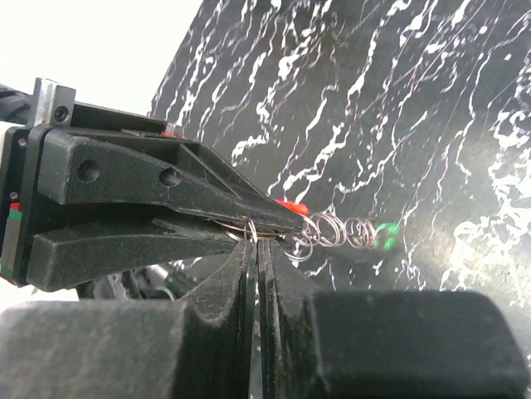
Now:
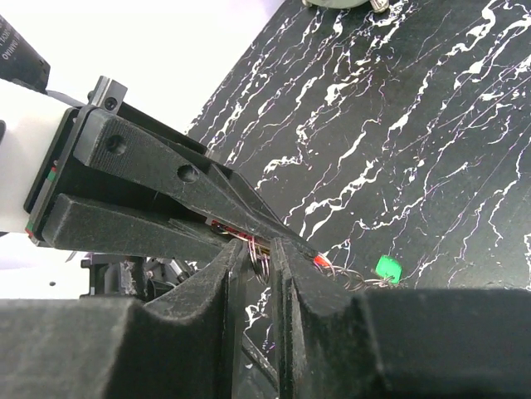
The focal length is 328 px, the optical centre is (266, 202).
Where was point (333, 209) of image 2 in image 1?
[310, 180]
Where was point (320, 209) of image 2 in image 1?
[298, 182]
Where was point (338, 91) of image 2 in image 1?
[290, 64]
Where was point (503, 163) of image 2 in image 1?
[458, 107]
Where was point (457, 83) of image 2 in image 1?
[402, 40]
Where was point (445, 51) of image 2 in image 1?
[385, 11]
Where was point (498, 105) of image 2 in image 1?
[443, 55]
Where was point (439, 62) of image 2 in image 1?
[381, 22]
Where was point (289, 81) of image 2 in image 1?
[238, 61]
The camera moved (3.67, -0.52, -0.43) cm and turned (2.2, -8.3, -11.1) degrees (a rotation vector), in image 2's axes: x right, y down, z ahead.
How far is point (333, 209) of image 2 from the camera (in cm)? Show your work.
Match in image 1: (310, 180)
Lens distortion: small
With the camera's turn undone = (310, 180) rotated by (-2.2, 8.3, 11.1) degrees = (362, 206)
Parallax in x = 362 - 333 = 29 px
Pixels from centre = 362 - 266 = 96 px
Depth = (focal length * move right - pixels from centre * move ahead) / parallax = (328 * 3.67 - 96 * (-0.43)) / 29 = (1203.76 - (-41.28)) / 29 = 1245.04 / 29 = 42.9 cm
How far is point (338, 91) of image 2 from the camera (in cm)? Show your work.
Match in image 1: (290, 64)
Lens distortion: small
With the camera's turn undone = (290, 64) rotated by (-2.2, 8.3, 11.1) degrees = (363, 87)
Parallax in x = 363 - 338 = 25 px
Pixels from centre = 363 - 266 = 97 px
Depth = (focal length * move right - pixels from centre * move ahead) / parallax = (328 * 3.67 - 97 * (-0.43)) / 25 = (1203.76 - (-41.71)) / 25 = 1245.47 / 25 = 49.8 cm
